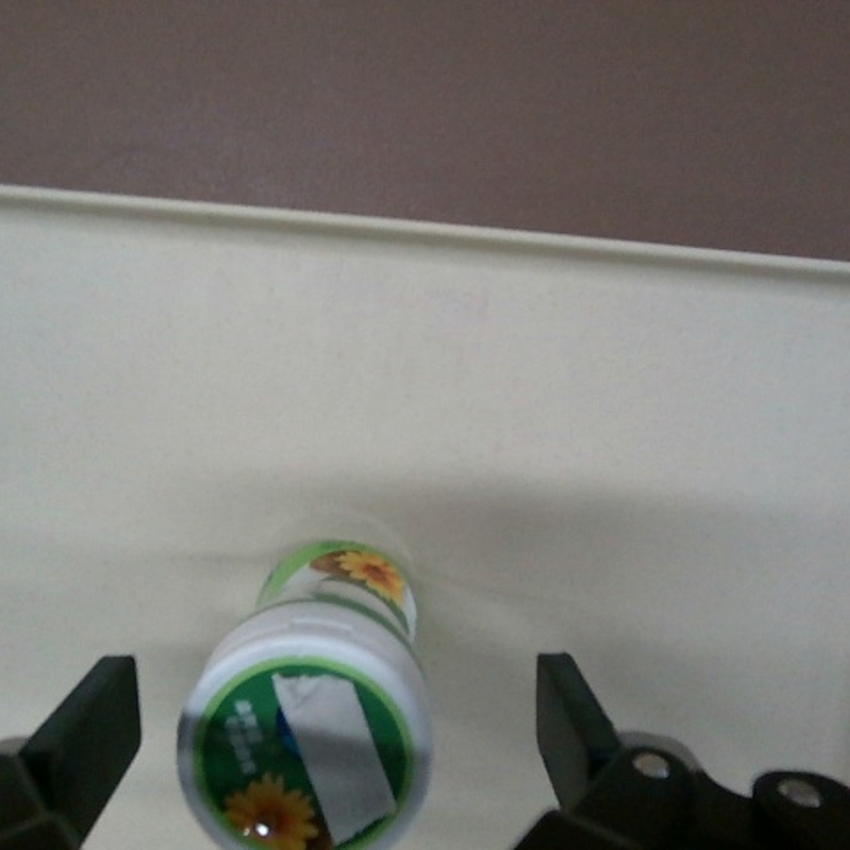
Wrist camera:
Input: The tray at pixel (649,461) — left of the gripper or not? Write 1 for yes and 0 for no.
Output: 0
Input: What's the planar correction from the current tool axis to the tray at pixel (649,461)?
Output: 0.095 metres to the right; 0.033 metres up
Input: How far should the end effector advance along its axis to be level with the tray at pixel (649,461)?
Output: 0.069 metres
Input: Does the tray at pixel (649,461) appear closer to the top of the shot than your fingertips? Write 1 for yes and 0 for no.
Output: 1
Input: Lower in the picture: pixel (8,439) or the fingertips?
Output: the fingertips
